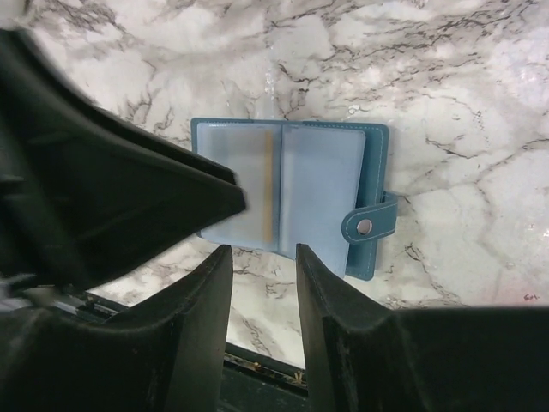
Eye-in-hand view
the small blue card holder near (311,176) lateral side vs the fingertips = right
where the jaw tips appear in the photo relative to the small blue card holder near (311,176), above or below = below
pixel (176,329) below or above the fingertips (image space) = below
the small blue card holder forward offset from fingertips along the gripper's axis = 8 cm
